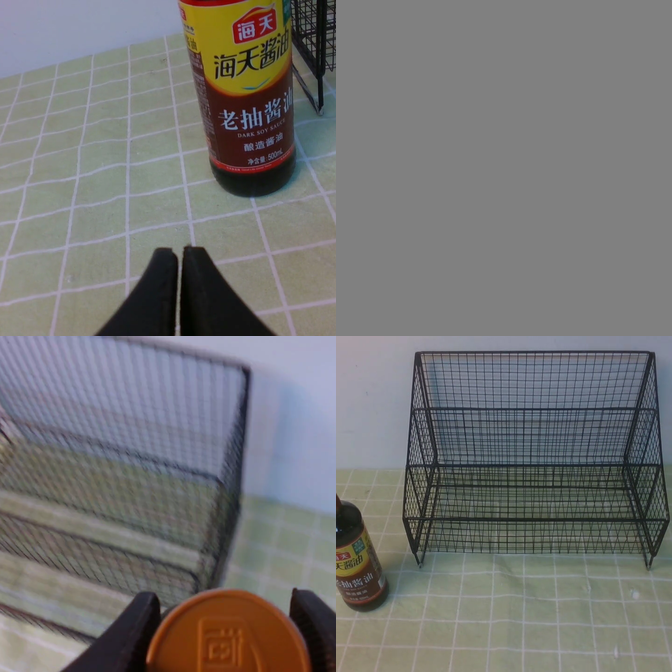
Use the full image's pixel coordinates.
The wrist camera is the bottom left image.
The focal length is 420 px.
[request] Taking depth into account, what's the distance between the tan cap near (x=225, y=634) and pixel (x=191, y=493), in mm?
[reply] approximately 512 millimetres
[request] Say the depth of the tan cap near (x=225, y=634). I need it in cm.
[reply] approximately 8.2 centimetres
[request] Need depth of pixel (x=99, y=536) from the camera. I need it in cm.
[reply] approximately 58.5 centimetres
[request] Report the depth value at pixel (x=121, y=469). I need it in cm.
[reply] approximately 62.9 centimetres
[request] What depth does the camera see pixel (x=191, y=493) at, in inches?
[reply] approximately 23.3 inches
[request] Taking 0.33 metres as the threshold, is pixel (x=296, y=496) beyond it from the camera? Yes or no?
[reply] yes
